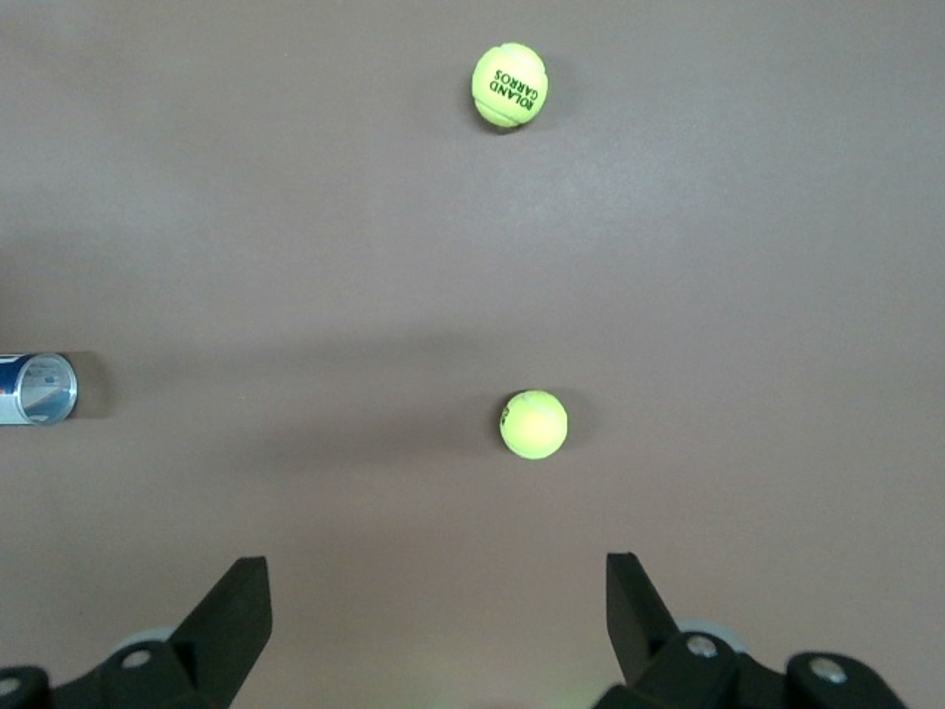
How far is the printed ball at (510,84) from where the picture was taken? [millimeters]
498 mm
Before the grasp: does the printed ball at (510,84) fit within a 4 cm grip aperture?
nope
